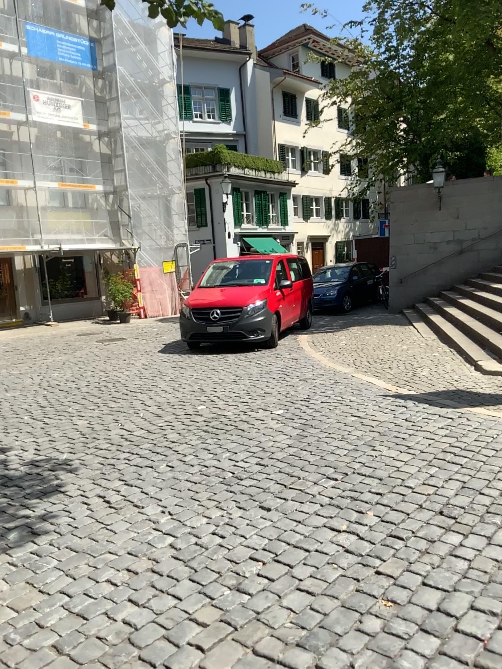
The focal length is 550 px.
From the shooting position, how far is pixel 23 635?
236cm

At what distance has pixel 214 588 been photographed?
2627 mm

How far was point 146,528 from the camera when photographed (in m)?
3.31

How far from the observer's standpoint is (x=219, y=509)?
350 cm

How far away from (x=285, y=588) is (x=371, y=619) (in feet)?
1.46

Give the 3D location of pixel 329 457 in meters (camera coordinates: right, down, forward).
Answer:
(0.60, 0.97, 4.26)

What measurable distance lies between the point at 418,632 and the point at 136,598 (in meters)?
1.27

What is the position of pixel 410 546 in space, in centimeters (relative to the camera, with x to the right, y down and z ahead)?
(85, 115, 295)

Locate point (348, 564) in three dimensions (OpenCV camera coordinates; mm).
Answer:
(485, 1175, 2787)

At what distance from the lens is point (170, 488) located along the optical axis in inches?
152

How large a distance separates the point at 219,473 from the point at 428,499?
149cm

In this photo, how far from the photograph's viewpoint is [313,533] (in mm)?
3141

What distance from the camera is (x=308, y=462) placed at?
4191mm

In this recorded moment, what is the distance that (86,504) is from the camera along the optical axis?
12.1 ft

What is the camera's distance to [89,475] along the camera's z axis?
13.5 ft
